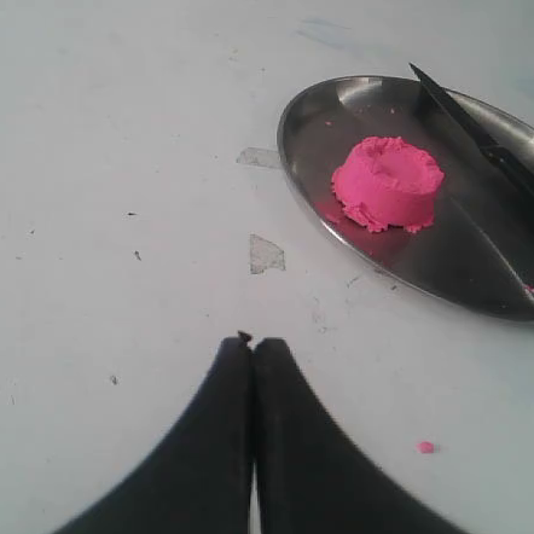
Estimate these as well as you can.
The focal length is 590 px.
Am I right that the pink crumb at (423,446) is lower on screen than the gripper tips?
Yes.
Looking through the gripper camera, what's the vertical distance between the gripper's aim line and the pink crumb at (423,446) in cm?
11.8cm down.
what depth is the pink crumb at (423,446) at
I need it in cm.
27.1cm.
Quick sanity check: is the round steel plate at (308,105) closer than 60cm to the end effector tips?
Yes.
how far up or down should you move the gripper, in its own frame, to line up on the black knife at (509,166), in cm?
3.8cm down.
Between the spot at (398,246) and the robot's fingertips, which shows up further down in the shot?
The robot's fingertips.
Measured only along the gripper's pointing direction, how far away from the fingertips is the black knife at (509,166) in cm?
30.5cm.
